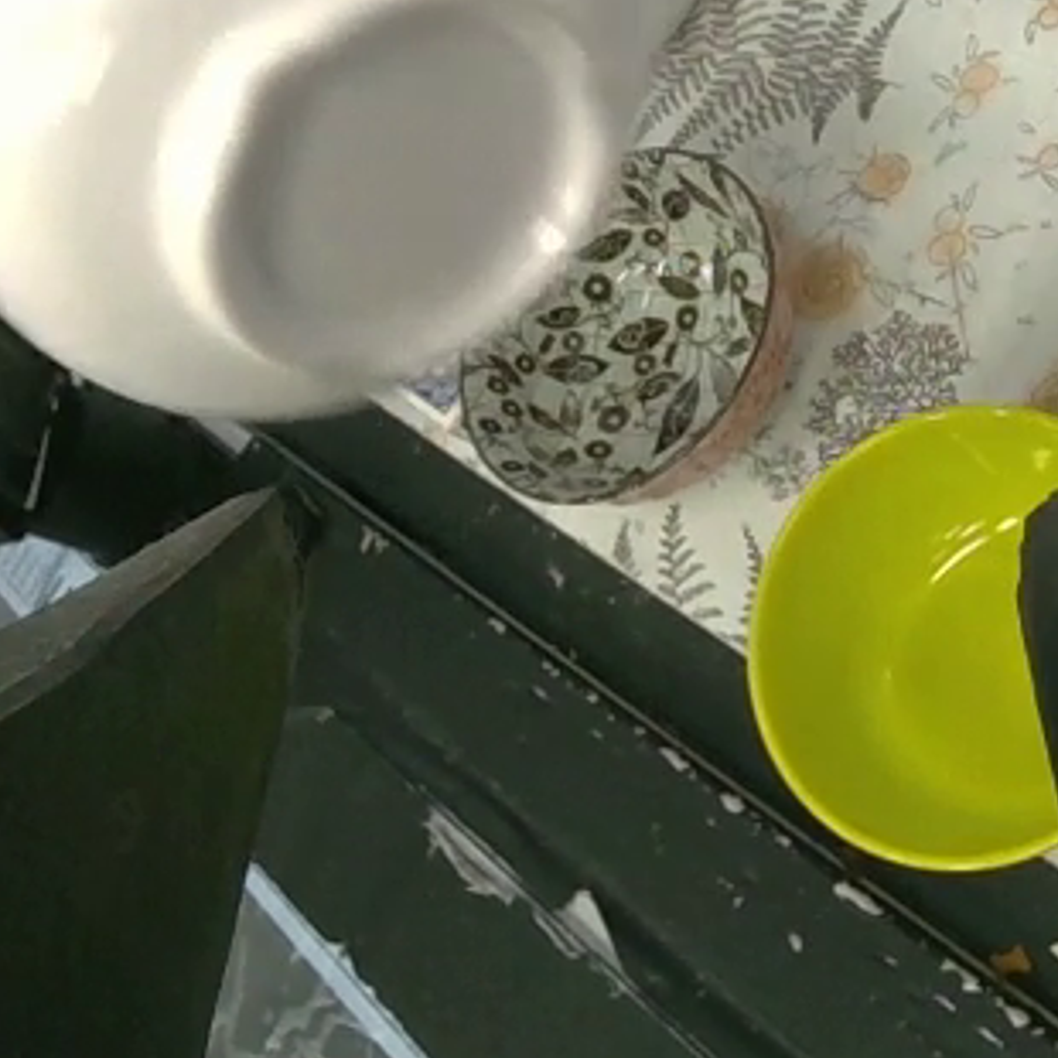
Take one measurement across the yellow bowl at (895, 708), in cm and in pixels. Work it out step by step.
Physical size ≈ 11.3 cm
Opposite edges: (859, 846), (1021, 411)
Apparent size = sqrt((1021 - 859)^2 + (846 - 411)^2) = 464 px
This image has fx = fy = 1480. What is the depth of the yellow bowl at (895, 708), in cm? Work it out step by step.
Depth = focal length * physical size / apparent size = 1480 * 11.3 / 464 = 36.0 cm
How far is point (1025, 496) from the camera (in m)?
0.39
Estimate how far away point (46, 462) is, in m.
0.55
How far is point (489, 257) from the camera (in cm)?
18.8
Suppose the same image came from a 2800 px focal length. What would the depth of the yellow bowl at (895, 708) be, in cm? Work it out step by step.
Depth = focal length * physical size / apparent size = 2800 * 11.3 / 464 = 68.2 cm
